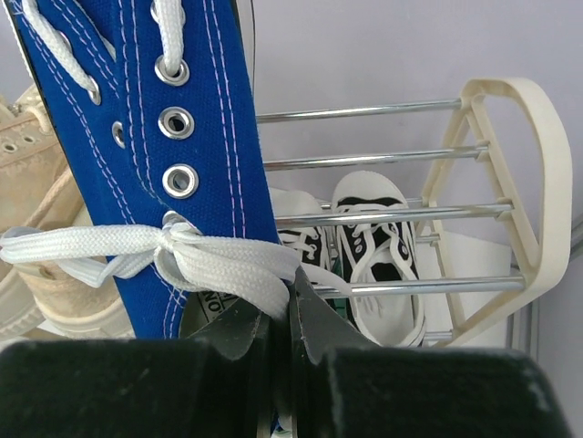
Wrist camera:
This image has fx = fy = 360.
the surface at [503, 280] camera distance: 24.1 cm
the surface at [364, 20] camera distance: 36.8 cm
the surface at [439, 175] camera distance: 41.5 cm
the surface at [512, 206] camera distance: 26.1 cm
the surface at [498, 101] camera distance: 40.1 cm
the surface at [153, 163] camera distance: 10.1 cm
